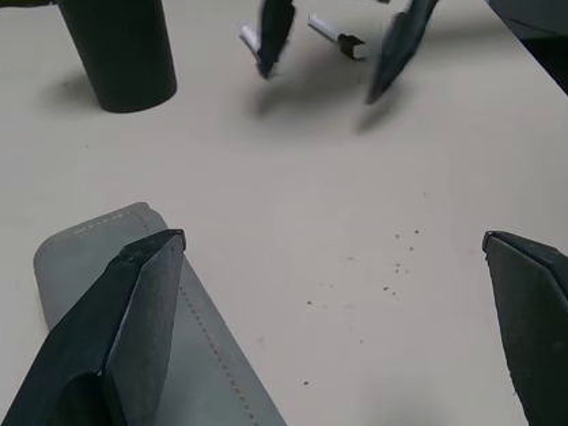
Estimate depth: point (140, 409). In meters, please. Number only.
0.090
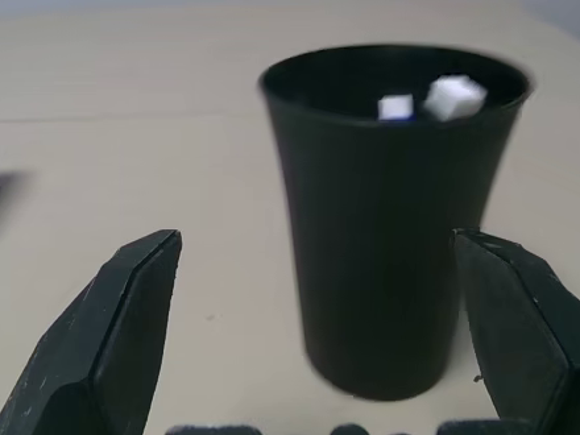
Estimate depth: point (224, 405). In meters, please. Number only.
0.201
